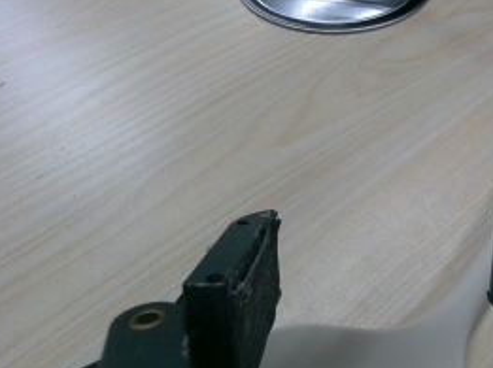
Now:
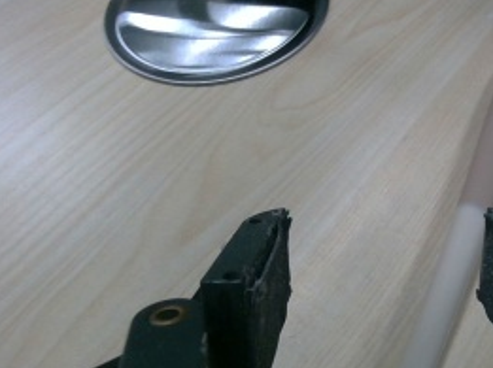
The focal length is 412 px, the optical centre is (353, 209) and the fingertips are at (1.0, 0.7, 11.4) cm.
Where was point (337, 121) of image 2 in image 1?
[429, 77]
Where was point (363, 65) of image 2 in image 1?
[458, 39]
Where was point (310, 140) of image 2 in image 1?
[404, 87]
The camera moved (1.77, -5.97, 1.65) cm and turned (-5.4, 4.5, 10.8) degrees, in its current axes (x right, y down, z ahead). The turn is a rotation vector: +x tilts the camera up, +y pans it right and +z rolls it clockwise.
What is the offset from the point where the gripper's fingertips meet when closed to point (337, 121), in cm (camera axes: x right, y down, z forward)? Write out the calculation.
Same point in image 1: (429, 77)
Lens distortion: small
Without the rotation = (429, 77) rotated by (5.4, -4.5, -10.8) degrees = (368, 25)
Disparity in y = 25 − 121 = -96 px
Pixels from centre = 25 − 209 = -184 px
Depth = (focal length × move down − pixels from centre × move ahead) / disparity = (412 × (-5.97) − (-184) × 1.65) / (-96) = (-2459.64 − (-303.6)) / (-96) = -2156.04 / (-96) = 22.5 cm
Right of the camera = (x − centre x) × depth / focal length = (337 − 353) × 22.5 / 412 = -0.9 cm
Down from the camera = (y − centre y) × depth / focal length = (121 − 209) × 22.5 / 412 = -4.8 cm
Offset = (right, down, depth) − fingertips = (-0.9, -4.8, 22.5) − (1.0, 0.7, 11.4) = (-1.9, -5.5, 11.1) cm
Between the fingers? no
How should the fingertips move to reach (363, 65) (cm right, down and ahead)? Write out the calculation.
Same point in image 1: (458, 39)
Lens distortion: small
Without the rotation = (458, 39) rotated by (5.4, -4.5, -10.8) degrees = (390, -20)
Disparity in y = -20 − 65 = -85 px
Pixels from centre = -20 − 209 = -229 px
Depth = (focal length × move down − pixels from centre × move ahead) / disparity = (412 × (-5.97) − (-229) × 1.65) / (-85) = (-2459.64 − (-377.85)) / (-85) = -2081.79 / (-85) = 24.5 cm
Right of the camera = (x − centre x) × depth / focal length = (363 − 353) × 24.5 / 412 = 0.6 cm
Down from the camera = (y − centre y) × depth / focal length = (65 − 209) × 24.5 / 412 = -8.6 cm
Offset = (right, down, depth) − fingertips = (0.6, -8.6, 24.5) − (1.0, 0.7, 11.4) = (-0.4, -9.3, 13.1) cm
Between the fingers? no
